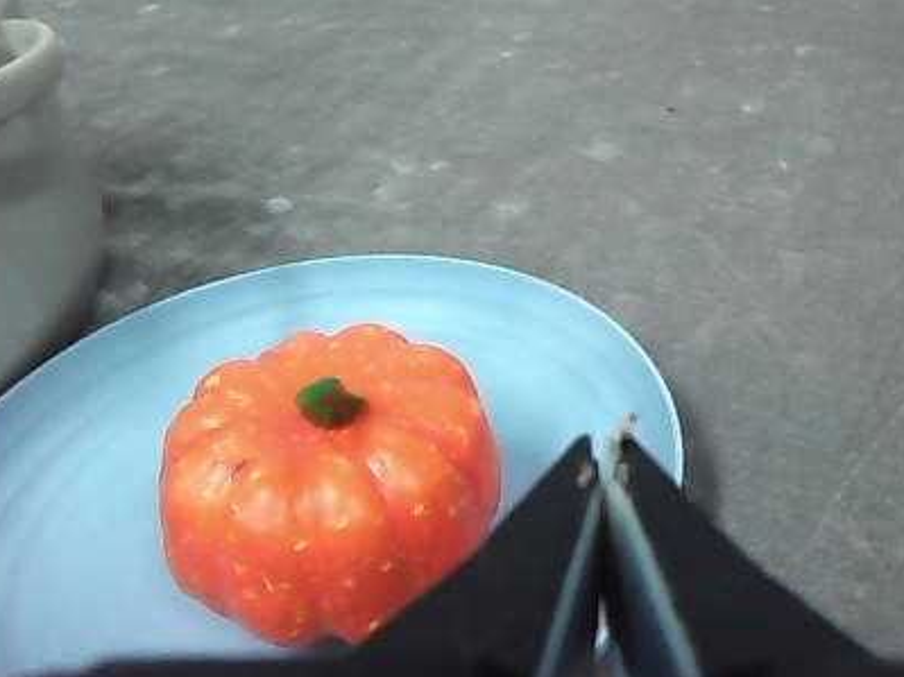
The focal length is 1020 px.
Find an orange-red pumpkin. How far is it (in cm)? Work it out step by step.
Position in the image: (331, 483)
Edges: (159, 506), (496, 464)
Apparent size = √((496 - 159)² + (506 - 464)²) = 340 px
Real size ≈ 7.6 cm
Depth = focal length × real size / apparent size = 1020 × 7.6 / 340 = 22.8 cm
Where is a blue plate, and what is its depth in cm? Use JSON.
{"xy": [21, 542], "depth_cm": 27.7}
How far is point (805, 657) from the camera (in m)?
0.078
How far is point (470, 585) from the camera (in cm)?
8.9
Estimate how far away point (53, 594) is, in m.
0.265
